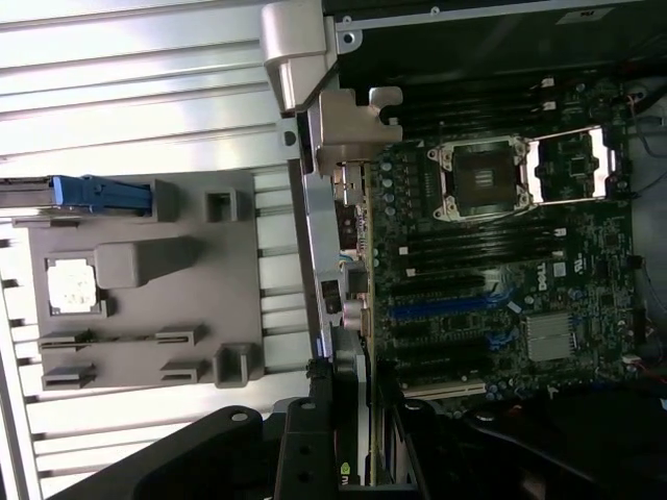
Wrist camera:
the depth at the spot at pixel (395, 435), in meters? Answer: ~0.105 m
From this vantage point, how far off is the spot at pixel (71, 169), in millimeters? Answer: ~395 mm
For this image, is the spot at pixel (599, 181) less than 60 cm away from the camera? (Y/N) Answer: Y
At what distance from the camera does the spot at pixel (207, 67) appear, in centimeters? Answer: ~38.7 cm
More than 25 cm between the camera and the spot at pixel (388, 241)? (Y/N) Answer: Y
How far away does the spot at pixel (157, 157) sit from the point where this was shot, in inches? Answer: ~15.5 in
